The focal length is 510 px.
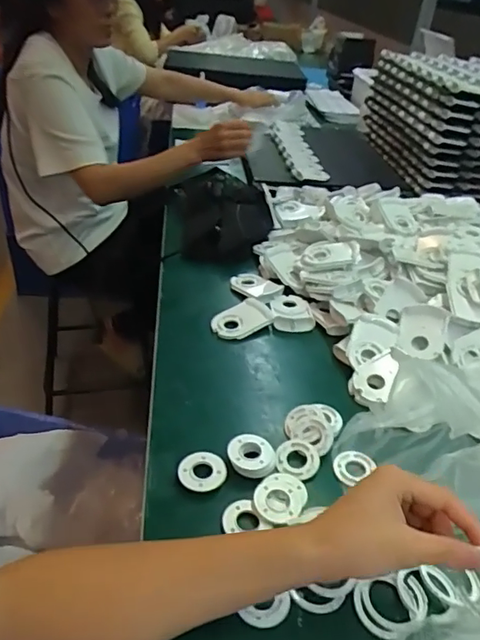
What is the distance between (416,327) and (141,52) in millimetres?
2320

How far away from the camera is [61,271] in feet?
4.46

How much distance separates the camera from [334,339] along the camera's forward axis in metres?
0.72

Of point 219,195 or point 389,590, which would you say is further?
point 219,195

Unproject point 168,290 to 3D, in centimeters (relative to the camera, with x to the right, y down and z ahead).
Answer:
(-11.0, -4.5, 78.3)

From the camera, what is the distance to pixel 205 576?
0.36 meters

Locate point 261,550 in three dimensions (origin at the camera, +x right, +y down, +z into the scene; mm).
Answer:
(15, 164, 366)

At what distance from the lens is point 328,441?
54.4 centimetres

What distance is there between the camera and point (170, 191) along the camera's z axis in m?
1.06

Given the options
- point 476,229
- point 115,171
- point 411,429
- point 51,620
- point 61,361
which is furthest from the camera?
point 61,361

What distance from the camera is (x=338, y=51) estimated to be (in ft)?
7.78

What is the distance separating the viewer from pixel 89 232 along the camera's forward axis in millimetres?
1300

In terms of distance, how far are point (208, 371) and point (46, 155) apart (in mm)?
705

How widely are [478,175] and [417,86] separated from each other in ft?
0.85

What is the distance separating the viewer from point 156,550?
1.234ft

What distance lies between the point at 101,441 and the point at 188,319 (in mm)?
670

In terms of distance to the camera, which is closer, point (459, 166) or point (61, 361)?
point (459, 166)

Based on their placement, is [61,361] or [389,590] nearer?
[389,590]

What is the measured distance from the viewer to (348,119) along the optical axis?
1.77 metres

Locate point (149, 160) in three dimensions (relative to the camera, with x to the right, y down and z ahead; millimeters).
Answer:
(-182, -322, 1038)

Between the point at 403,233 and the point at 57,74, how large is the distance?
746 millimetres

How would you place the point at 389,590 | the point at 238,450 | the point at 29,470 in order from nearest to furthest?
the point at 389,590 → the point at 238,450 → the point at 29,470

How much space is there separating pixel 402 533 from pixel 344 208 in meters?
0.75
